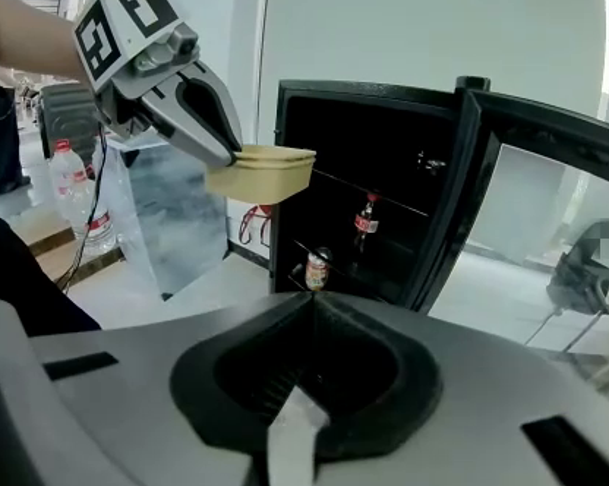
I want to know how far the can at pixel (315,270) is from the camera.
0.609 meters
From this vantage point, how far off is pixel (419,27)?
0.615 meters
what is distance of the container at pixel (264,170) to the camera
0.220 meters
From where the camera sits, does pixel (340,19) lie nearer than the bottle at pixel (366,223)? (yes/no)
No
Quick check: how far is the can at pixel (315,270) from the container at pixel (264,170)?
0.423 meters
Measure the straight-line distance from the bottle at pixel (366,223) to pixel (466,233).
0.310 meters
